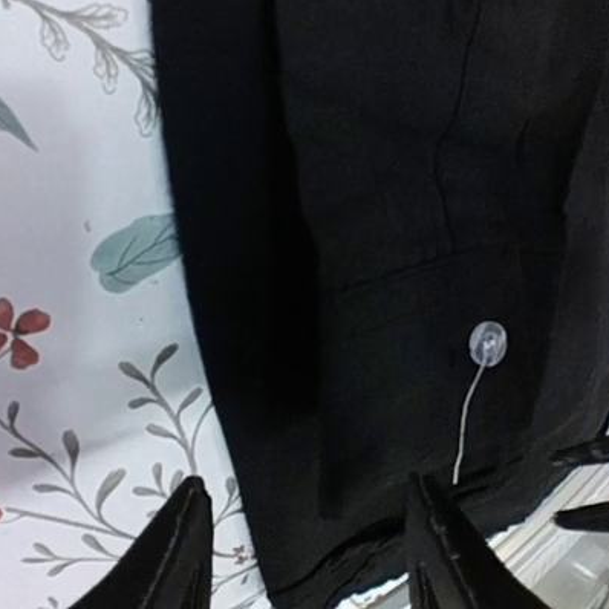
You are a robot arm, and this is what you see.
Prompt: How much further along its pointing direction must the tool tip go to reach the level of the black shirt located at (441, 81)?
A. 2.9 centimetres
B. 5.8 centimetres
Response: B

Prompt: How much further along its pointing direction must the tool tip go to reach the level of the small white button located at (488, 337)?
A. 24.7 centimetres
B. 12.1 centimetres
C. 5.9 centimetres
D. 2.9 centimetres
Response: C

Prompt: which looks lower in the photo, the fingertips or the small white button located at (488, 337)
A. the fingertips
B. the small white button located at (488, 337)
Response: A

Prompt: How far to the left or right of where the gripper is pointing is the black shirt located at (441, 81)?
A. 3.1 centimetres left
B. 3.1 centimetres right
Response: B

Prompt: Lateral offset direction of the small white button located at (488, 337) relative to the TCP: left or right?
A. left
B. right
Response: B

